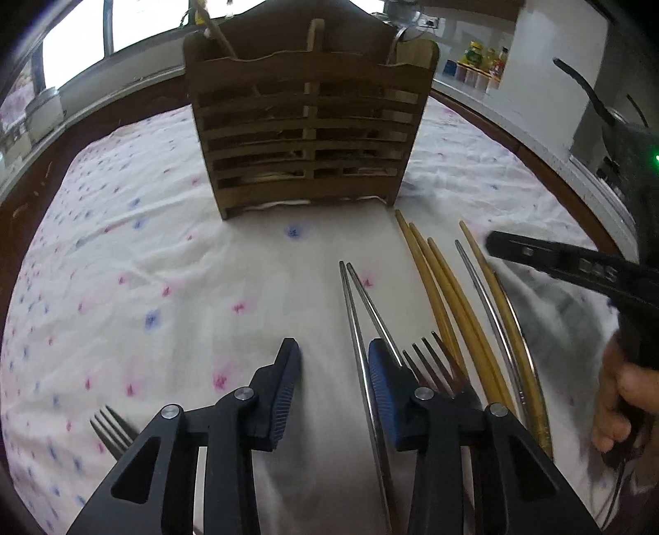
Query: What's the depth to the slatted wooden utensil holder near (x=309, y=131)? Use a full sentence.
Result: The distance between the lens and the slatted wooden utensil holder near (x=309, y=131) is 5.8 inches.
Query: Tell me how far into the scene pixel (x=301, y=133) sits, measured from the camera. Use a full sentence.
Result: From the viewpoint of this photo, pixel (x=301, y=133) is 5.9 inches away.
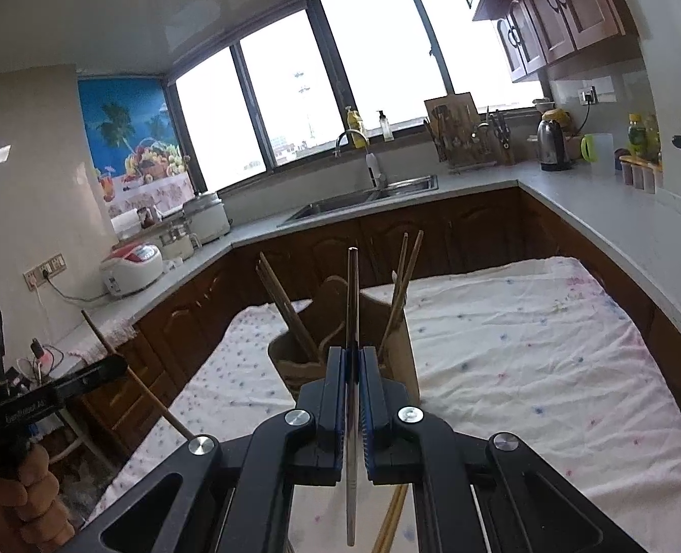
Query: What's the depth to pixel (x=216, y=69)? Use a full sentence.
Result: The distance between the lens and pixel (x=216, y=69) is 71.9 inches.
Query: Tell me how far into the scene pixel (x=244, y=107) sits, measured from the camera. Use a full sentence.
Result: From the viewpoint of this photo, pixel (x=244, y=107) is 76.2 inches away.
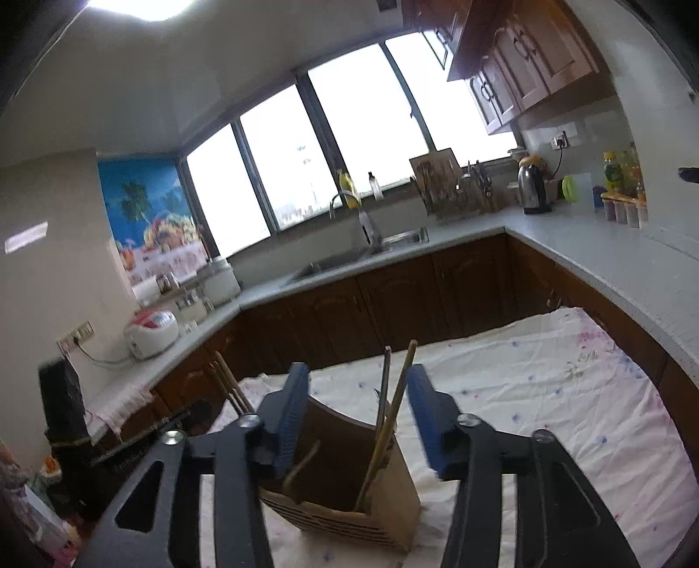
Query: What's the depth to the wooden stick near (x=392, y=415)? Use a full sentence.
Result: The distance between the lens and the wooden stick near (x=392, y=415) is 6.3 inches.
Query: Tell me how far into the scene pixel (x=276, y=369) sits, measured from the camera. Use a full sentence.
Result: From the viewpoint of this photo, pixel (x=276, y=369) is 59.7 inches away.
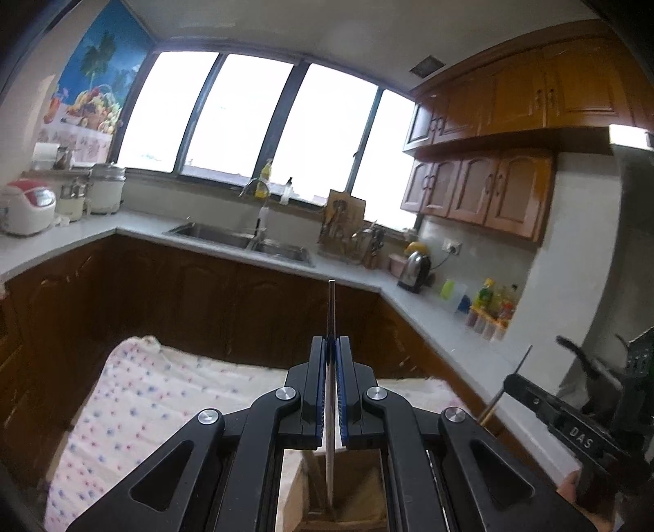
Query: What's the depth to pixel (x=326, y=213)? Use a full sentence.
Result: The distance between the lens and pixel (x=326, y=213) is 60.1 inches.
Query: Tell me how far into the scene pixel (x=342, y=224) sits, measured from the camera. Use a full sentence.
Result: From the viewpoint of this photo, pixel (x=342, y=224) is 61.6 inches away.
